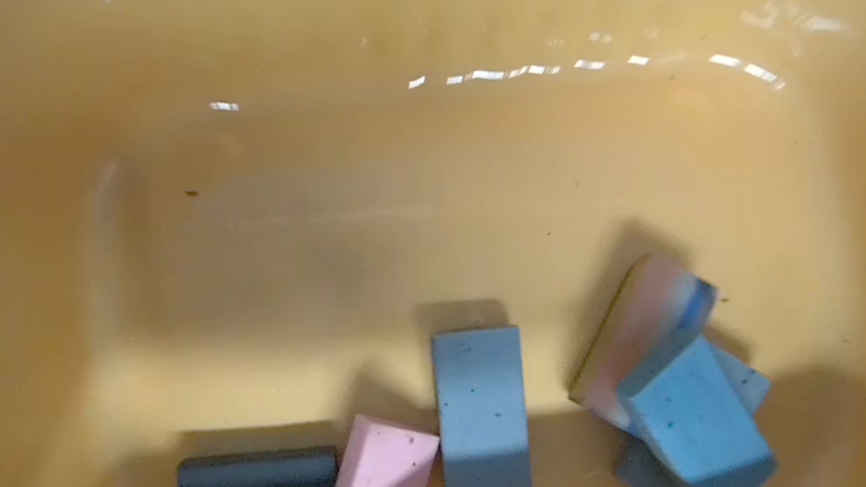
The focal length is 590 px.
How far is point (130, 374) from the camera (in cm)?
16.6
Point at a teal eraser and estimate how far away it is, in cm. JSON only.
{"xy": [682, 403], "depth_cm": 14.8}
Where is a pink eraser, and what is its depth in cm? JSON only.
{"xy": [380, 476], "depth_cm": 15.5}
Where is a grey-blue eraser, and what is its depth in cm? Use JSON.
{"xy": [479, 355], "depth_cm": 16.0}
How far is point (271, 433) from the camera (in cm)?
16.7
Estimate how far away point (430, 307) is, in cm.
16.9
